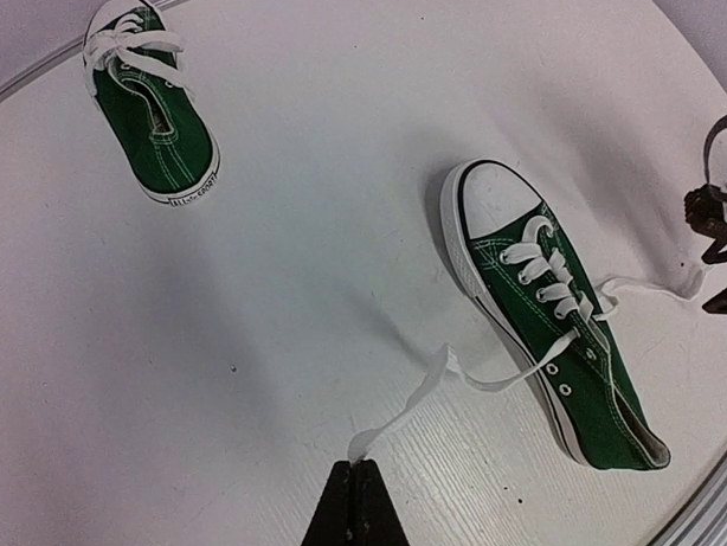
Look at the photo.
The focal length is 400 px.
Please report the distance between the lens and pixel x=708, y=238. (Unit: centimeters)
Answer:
33.2cm
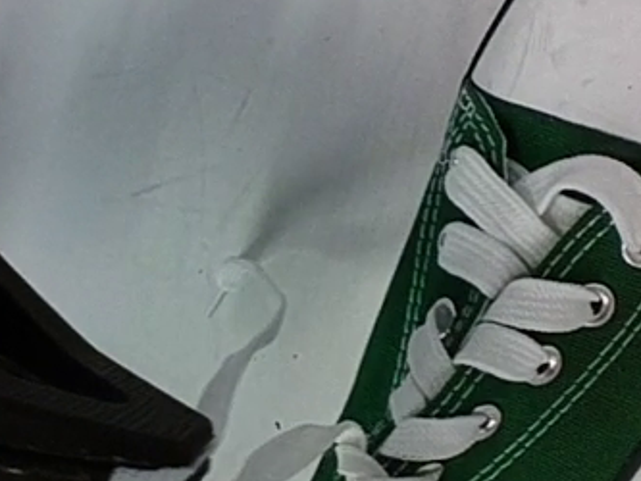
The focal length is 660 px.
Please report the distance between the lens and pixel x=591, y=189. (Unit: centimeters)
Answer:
12.8cm
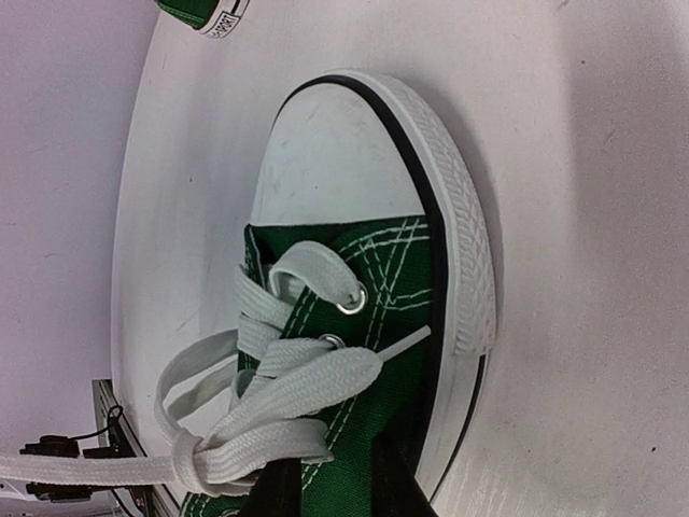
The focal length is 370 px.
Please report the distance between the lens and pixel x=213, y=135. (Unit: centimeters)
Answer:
26.0cm
